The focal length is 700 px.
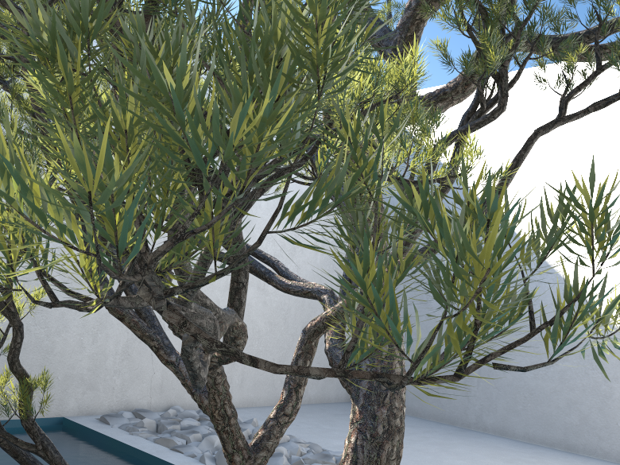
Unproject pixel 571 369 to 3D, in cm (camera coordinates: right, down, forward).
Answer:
(179, 94, 487)

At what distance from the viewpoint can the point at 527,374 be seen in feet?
16.7

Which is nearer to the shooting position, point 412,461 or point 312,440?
point 412,461

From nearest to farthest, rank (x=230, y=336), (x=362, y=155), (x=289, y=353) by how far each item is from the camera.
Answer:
(x=362, y=155) → (x=230, y=336) → (x=289, y=353)

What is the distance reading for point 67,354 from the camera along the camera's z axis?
442cm

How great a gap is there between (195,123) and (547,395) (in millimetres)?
5171

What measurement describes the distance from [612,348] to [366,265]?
4903 mm

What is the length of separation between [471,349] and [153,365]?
4773 mm

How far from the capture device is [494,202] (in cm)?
26

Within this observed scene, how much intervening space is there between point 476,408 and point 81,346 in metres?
2.94

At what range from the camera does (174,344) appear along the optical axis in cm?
498

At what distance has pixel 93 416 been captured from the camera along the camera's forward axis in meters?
4.48

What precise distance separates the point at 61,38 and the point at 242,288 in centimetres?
97

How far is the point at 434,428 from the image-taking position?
5271mm

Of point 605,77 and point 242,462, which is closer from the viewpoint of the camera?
point 242,462

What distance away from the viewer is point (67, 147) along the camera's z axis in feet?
0.66

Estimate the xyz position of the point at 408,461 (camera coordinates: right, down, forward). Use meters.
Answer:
(0.57, 1.32, 4.04)

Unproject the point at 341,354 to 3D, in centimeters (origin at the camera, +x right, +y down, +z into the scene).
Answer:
(9, 35, 202)

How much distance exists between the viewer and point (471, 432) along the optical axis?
5.22 metres

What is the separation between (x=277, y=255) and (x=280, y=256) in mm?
25

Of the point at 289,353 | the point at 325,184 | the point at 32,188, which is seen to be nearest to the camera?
the point at 32,188

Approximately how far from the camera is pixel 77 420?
14.2ft
